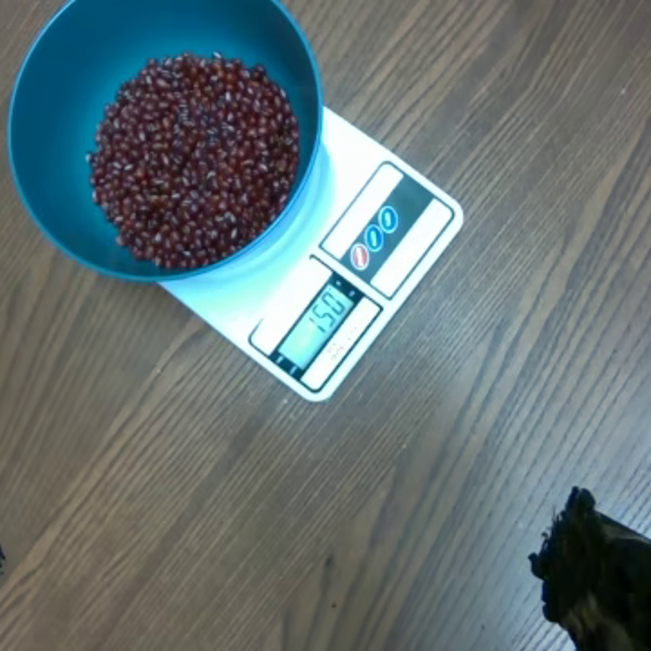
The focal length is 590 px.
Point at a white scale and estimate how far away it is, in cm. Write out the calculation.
Location: (302, 301)
Edge pixels: (240, 349), (392, 153)
Span in pixels = sqrt((392 - 240)**2 + (349 - 153)**2) = 248 px
True span ~ 15.3 cm
Distance = focal length * true span / span in pixels = 590 * 15.3 / 248 = 36.4 cm
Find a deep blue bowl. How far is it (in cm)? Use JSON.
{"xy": [102, 37], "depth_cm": 33.3}
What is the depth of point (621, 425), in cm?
35.0
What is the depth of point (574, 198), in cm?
36.3
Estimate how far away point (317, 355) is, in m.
0.36
